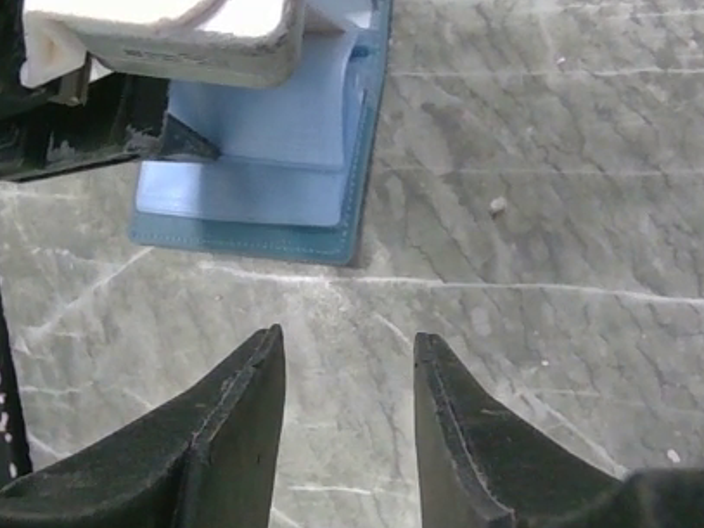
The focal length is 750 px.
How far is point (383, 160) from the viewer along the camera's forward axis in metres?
0.277

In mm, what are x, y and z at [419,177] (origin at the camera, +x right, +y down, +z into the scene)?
(24, -31, 271)

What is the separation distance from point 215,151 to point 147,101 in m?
0.104

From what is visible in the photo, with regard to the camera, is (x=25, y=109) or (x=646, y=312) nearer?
(x=25, y=109)

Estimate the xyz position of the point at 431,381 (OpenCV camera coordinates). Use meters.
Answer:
(0.012, 0.018, 0.112)

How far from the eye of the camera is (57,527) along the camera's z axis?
4.5 centimetres

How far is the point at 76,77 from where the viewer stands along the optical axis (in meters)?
0.167

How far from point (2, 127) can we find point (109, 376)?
0.132m

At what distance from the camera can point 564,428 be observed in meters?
0.244

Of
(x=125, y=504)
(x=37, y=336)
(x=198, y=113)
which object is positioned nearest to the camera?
(x=125, y=504)

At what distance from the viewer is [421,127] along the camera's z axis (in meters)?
0.273

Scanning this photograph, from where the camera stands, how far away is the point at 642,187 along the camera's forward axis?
24.2 cm

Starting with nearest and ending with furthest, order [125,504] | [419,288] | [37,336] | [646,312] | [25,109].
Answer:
[125,504] → [25,109] → [646,312] → [419,288] → [37,336]

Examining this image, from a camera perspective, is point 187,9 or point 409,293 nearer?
point 187,9

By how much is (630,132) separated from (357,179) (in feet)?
0.313

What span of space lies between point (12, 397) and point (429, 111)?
219mm

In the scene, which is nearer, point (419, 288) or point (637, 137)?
point (637, 137)

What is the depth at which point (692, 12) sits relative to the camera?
0.789ft

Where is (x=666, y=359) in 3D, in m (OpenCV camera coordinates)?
(0.100, 0.030, 0.234)

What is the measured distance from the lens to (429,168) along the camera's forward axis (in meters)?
0.270

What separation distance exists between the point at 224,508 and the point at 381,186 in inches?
7.76

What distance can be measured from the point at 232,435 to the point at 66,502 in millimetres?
30

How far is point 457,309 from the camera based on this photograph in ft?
0.857
